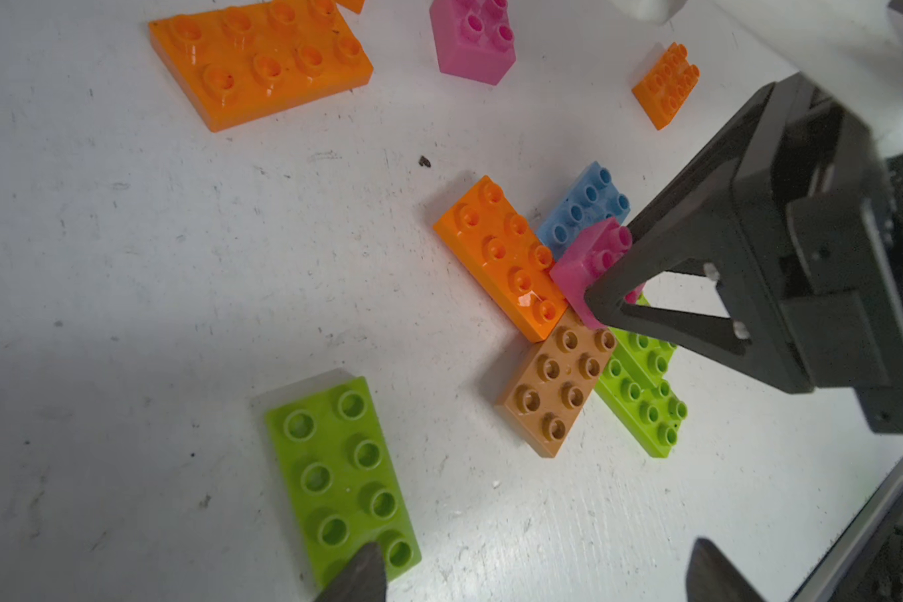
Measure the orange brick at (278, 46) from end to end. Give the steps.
True size ≈ 6.3 cm
Edge pixels: (176, 79), (346, 25)
Size in the image = √((346 − 176)² + (79 − 25)²) = 178 px
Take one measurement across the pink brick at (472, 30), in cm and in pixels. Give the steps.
True size ≈ 3.6 cm
Edge pixels: (434, 37), (509, 24)
Size in the image = √((509 − 434)² + (37 − 24)²) = 76 px
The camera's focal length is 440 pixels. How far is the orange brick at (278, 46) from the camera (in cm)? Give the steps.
Depth = focal length × true size ÷ size in the image = 440 × 6.3 ÷ 178 = 15.6 cm
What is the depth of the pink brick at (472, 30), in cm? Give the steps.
Depth = focal length × true size ÷ size in the image = 440 × 3.6 ÷ 76 = 20.8 cm
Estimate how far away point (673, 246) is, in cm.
13.7
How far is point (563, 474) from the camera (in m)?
0.204
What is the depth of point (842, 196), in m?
0.091
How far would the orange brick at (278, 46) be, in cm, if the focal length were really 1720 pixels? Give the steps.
Depth = focal length × true size ÷ size in the image = 1720 × 6.3 ÷ 178 = 60.9 cm
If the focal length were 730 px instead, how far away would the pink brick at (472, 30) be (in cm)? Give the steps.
Depth = focal length × true size ÷ size in the image = 730 × 3.6 ÷ 76 = 34.6 cm
